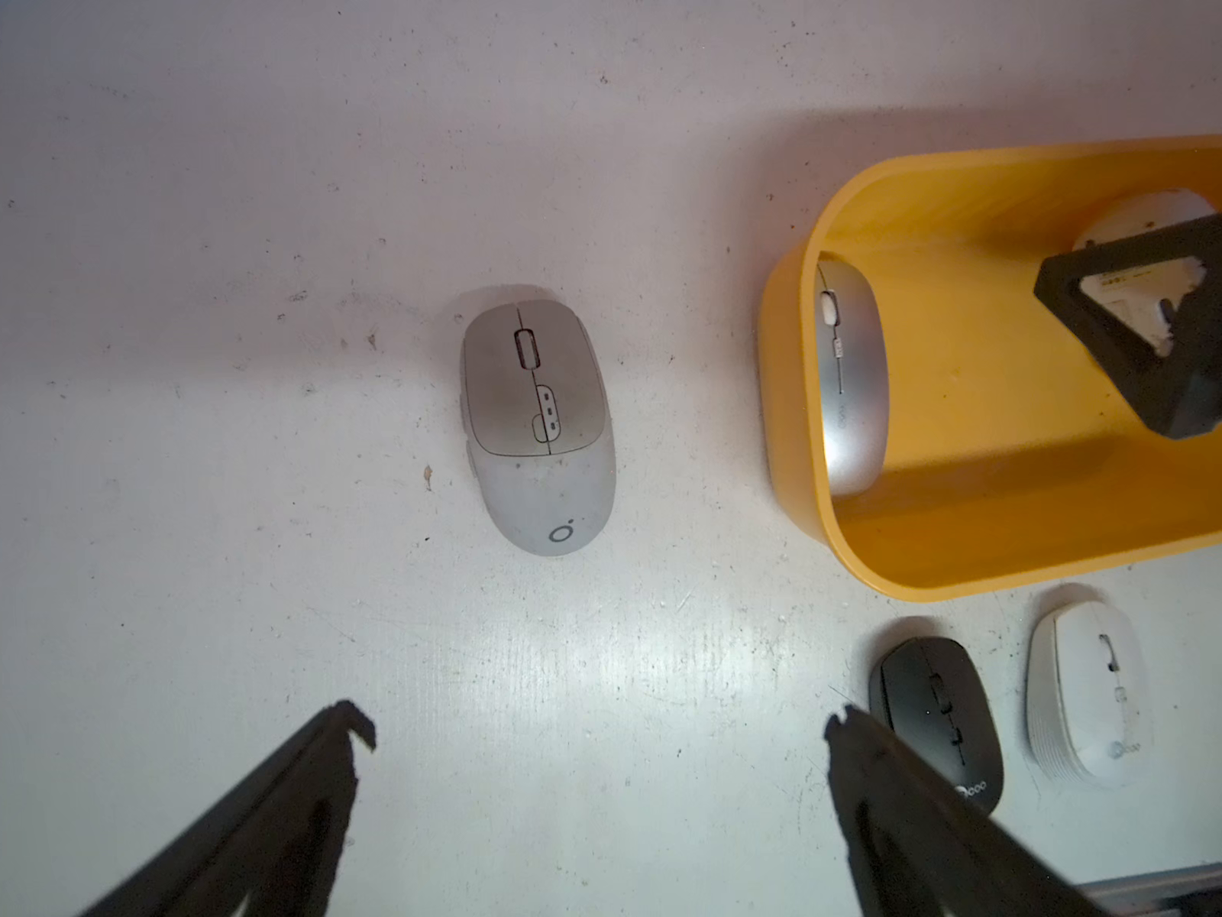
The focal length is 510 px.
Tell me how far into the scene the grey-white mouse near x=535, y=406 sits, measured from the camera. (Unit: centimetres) around 21.2cm
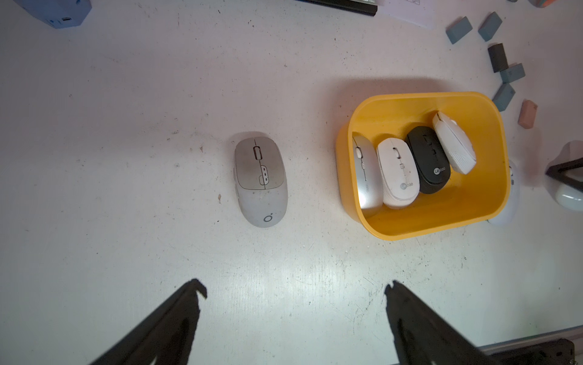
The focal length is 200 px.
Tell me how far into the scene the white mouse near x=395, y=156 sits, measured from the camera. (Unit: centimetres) around 29.9cm
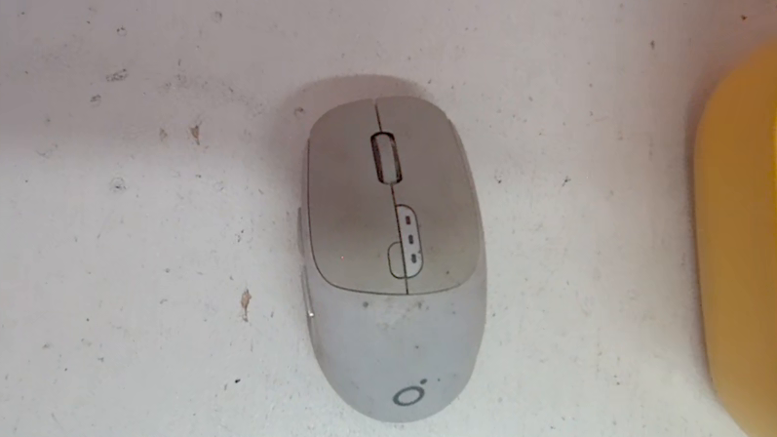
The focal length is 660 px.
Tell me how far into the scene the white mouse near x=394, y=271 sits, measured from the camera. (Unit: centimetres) around 21.2cm
